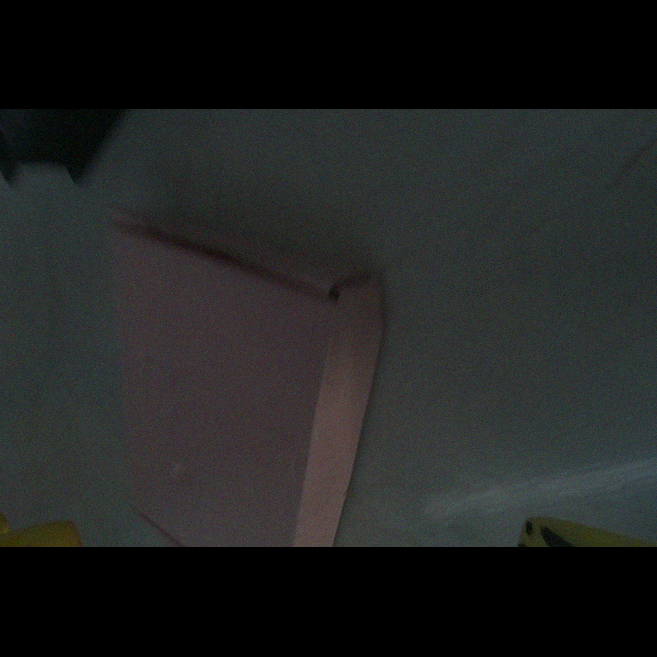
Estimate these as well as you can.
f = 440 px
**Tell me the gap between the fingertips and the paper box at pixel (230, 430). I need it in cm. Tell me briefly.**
That's about 12.6 centimeters.

